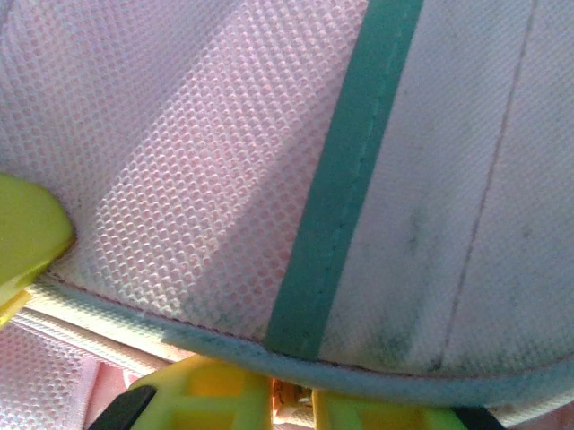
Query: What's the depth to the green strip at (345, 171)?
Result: Maybe 7.0 centimetres.
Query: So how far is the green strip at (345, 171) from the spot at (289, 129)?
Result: 1.6 centimetres or so.
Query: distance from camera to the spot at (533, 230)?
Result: The depth is 7.2 centimetres.
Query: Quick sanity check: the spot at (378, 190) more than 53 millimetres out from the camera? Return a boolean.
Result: True
